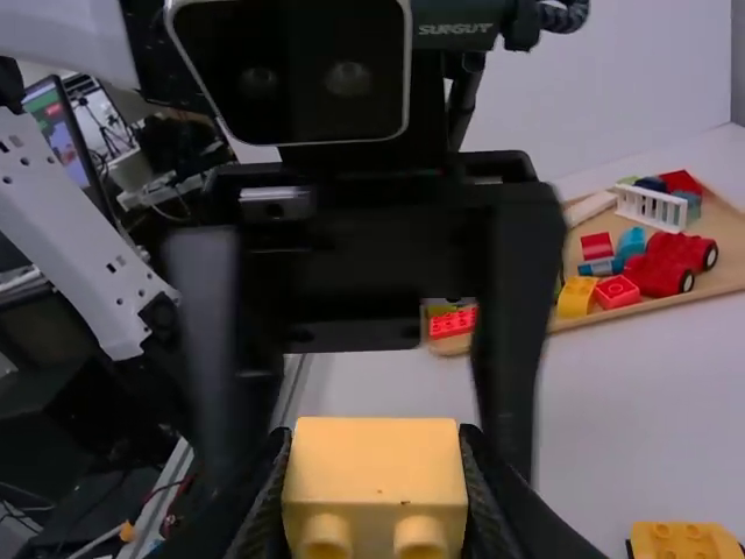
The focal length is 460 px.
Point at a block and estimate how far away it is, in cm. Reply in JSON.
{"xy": [375, 472], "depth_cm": 7.8}
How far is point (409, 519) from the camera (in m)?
0.075
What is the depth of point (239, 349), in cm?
11.6
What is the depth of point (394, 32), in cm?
7.8
